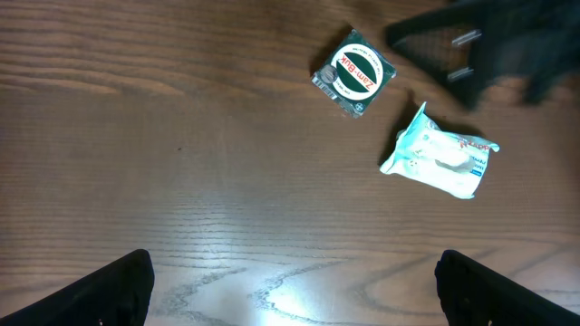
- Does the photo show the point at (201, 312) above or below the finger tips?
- Below.
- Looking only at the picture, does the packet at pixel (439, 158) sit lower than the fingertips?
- No.
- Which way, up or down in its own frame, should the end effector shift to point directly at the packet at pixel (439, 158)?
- Down.
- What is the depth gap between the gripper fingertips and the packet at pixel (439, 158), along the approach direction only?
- 20.8 centimetres.
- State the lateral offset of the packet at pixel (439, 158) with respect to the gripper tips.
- Right by 15.5 centimetres.
